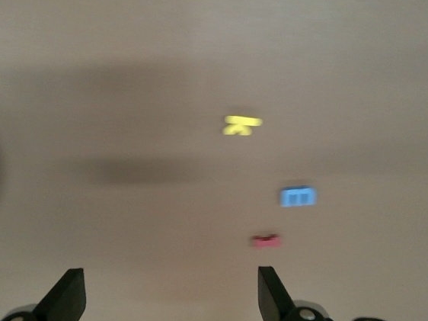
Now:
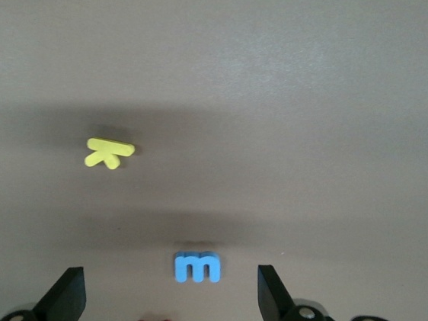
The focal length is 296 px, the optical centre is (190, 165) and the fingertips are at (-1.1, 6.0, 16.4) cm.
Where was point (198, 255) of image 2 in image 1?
[297, 188]
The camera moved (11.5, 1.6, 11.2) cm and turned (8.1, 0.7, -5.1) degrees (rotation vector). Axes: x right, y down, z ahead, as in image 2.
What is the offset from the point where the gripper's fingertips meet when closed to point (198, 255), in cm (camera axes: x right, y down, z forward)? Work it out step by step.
Same point in image 1: (297, 188)
Lens distortion: small
Corrected for the turn = (297, 188) rotated by (-8.1, -0.7, 5.1) degrees = (291, 240)
Disparity in x = 291 - 198 = 93 px
Pixels from centre = 291 - 190 = 101 px
Depth = (focal length * move right - pixels from centre * move ahead) / disparity = (296 * 11.5 - 101 * 11.2) / 93 = (3404 - 1131.2) / 93 = 2272.8 / 93 = 24.4 cm
Right of the camera = (x - centre x) * depth / focal length = (198 - 190) * 24.4 / 296 = 0.7 cm
Down from the camera = (y - centre y) * depth / focal length = (255 - 165) * 24.4 / 296 = 7.4 cm
Offset = (right, down, depth) - fingertips = (0.7, 7.4, 24.4) - (-1.1, 6.0, 16.4) = (1.8, 1.4, 8.0) cm
Would the fingertips close on that exact spot? no
